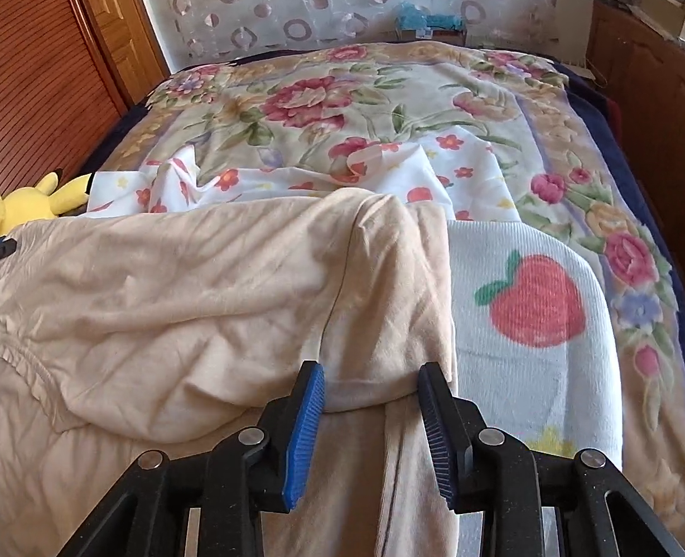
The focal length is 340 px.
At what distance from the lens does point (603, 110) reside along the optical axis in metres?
0.681

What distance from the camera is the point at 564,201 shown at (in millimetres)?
534

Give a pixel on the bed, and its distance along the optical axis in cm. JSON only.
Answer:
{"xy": [569, 141], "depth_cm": 62.2}

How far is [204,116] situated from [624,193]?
1.126 m

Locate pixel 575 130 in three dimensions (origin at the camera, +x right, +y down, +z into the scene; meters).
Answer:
(0.552, -0.366, 0.638)

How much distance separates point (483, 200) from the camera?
0.527 metres

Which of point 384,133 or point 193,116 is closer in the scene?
point 384,133

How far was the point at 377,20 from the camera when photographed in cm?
139.3

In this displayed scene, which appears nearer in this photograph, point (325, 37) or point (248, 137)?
point (248, 137)

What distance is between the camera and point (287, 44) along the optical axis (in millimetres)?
1574

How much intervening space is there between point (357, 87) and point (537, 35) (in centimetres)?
121.6

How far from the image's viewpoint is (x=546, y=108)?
2.285ft

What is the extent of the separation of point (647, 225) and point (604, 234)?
15.2 centimetres

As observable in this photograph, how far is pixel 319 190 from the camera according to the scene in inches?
24.37

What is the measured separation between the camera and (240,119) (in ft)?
2.783

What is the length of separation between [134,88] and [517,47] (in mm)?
2145

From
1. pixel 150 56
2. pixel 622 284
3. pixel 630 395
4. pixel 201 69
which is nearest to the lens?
pixel 630 395

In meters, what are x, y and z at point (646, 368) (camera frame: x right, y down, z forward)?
(0.434, 0.127, 0.340)
